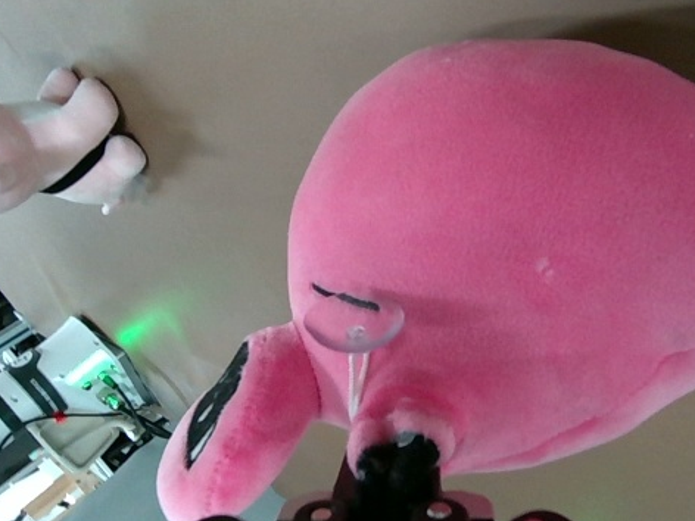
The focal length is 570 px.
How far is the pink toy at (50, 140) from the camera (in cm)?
52.7
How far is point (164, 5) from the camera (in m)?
0.387
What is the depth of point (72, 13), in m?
0.466
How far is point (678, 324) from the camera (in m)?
0.153
